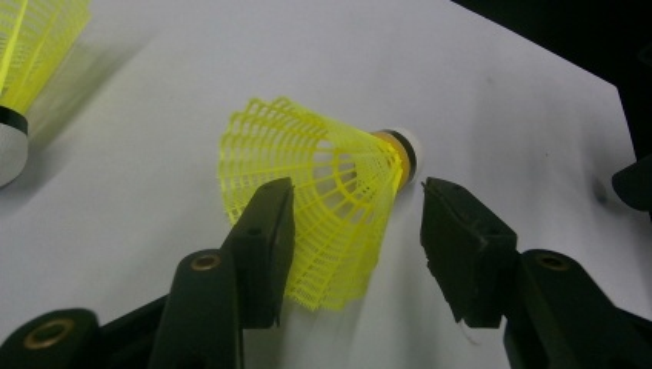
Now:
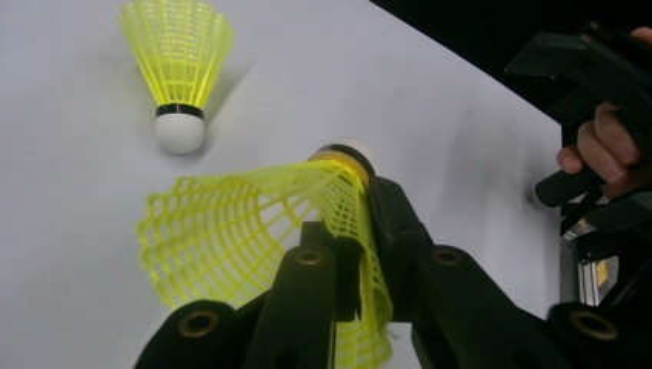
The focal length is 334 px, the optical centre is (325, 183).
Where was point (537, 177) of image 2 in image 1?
[605, 164]
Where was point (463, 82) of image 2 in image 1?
[476, 40]
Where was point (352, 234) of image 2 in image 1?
moved
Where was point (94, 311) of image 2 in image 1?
out of view
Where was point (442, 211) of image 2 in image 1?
hidden
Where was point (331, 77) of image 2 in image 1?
[281, 45]
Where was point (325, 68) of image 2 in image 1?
[272, 33]
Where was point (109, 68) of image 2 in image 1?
out of view
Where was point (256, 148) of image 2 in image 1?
[144, 164]
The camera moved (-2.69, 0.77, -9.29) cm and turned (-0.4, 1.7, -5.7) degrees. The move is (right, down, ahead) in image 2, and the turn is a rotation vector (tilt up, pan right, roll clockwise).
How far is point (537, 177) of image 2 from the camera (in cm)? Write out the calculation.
Same point in image 1: (605, 164)
Lens distortion: small
With the camera's turn undone = (605, 164) rotated by (0.4, -1.7, 5.7) degrees = (589, 189)
Disparity in x = 589 - 537 = 52 px
Pixels from centre = 589 - 325 = 264 px
Depth = (focal length · move right - pixels from centre · move ahead) / disparity = (334 · (-2.69) - 264 · (-9.29)) / 52 = (-898.46 - (-2452.56)) / 52 = 1554.1 / 52 = 29.9 cm
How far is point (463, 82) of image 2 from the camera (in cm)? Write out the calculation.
Same point in image 1: (476, 40)
Lens distortion: small
With the camera's turn undone = (476, 40) rotated by (0.4, -1.7, 5.7) degrees = (478, 54)
Disparity in y = 54 - 82 = -28 px
Pixels from centre = 54 - 183 = -129 px
Depth = (focal length · move down - pixels from centre · move ahead) / disparity = (334 · 0.77 - (-129) · (-9.29)) / (-28) = (257.18 - 1198.41) / (-28) = -941.23 / (-28) = 33.6 cm
